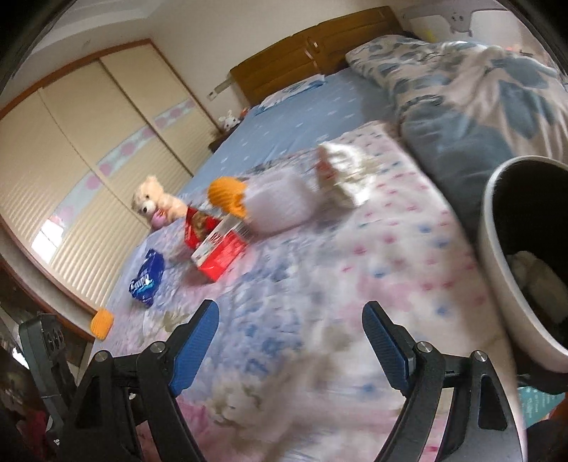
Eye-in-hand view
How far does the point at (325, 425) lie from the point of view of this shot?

about 4 in

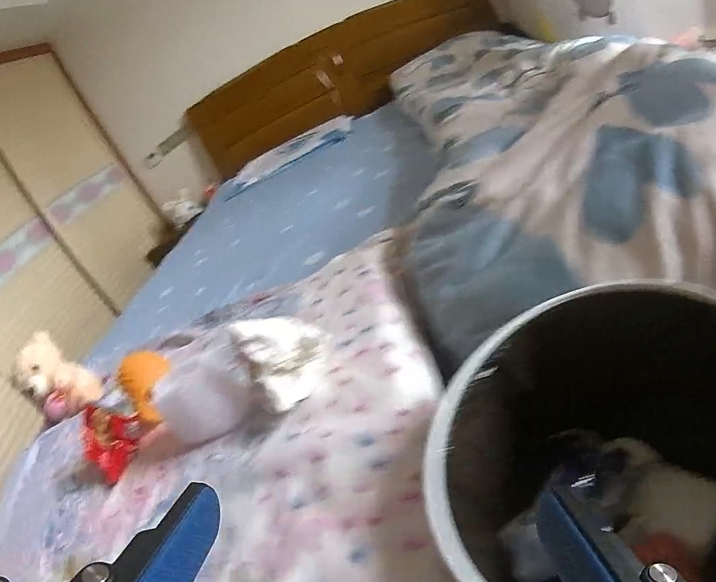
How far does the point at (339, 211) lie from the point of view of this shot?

about 36 in

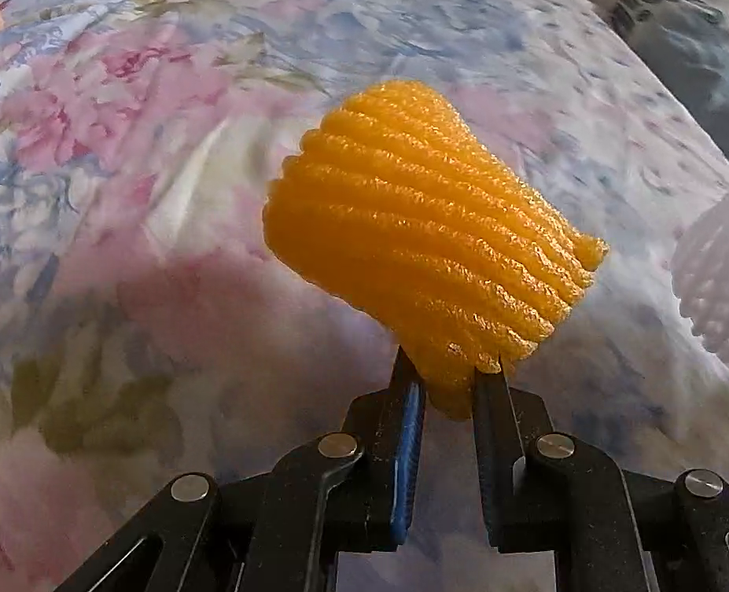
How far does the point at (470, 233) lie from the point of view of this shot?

about 4 in

